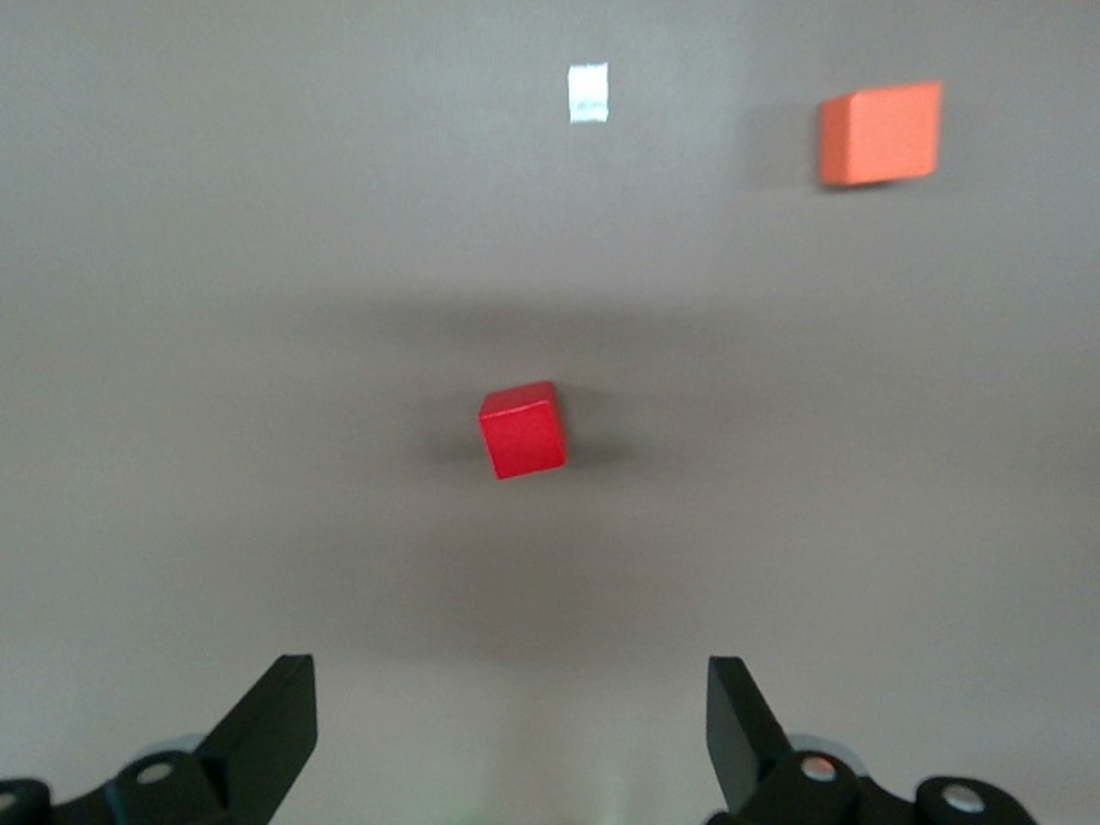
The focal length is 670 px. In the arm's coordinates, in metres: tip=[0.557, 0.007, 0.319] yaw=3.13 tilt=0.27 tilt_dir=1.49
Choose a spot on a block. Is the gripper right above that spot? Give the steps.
Block: pixel (877, 133)
Spot straight below the gripper: (547, 345)
Offset right in the image ~ 0.192 m
Offset up in the image ~ 0.133 m
Image right, in the arm's axes = (cos(yaw), sin(yaw)) = (cos(3.13), sin(3.13)) = (-1.000, 0.012)
Image up, in the arm's axes = (-sin(yaw), cos(yaw)) = (-0.012, -1.000)
Move = offset right * image right + offset up * image up = 0.192 * (-1.000, 0.012) + 0.133 * (-0.012, -1.000) = (-0.194, -0.131) m
Goal = tip + move = (0.557, 0.007) + (-0.194, -0.131) = (0.363, -0.124) m
Length of the move = sqrt((-0.194)**2 + (-0.131)**2) = 0.234 m
Lined up (within 0.02 m)? 0.234 >= 0.02, so no
